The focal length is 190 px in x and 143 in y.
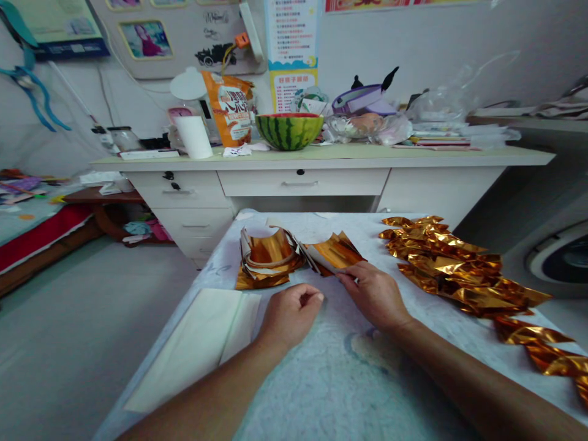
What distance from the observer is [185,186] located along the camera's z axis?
1.949 feet

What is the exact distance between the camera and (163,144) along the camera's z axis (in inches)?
27.13

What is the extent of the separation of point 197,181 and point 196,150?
4.61 inches

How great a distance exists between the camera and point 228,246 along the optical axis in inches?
19.07

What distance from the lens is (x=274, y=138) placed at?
1.755 ft

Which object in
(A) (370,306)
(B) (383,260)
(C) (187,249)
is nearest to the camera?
(A) (370,306)

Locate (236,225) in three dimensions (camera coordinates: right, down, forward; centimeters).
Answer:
(-17.3, 1.9, 56.7)

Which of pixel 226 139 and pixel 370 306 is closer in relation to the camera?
pixel 370 306

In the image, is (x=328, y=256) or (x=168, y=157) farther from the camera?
(x=168, y=157)

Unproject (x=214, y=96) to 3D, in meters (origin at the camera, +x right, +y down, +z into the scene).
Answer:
(-0.246, -0.508, 0.565)

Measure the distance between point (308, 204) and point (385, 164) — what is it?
577 mm

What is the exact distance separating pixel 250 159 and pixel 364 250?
448mm

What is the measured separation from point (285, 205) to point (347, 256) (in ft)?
2.41

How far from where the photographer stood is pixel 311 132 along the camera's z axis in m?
0.52

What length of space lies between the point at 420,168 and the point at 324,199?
57.0 centimetres

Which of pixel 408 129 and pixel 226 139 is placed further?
pixel 226 139

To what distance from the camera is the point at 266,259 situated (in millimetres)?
361

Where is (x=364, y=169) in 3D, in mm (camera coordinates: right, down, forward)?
(199, -191, 542)

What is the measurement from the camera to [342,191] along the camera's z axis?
0.60 meters

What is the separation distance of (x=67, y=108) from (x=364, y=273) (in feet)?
5.52

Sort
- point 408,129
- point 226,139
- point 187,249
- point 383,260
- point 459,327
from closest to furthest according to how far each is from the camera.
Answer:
1. point 459,327
2. point 383,260
3. point 408,129
4. point 226,139
5. point 187,249

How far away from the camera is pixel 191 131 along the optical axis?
0.50 m

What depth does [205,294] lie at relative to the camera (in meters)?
0.35
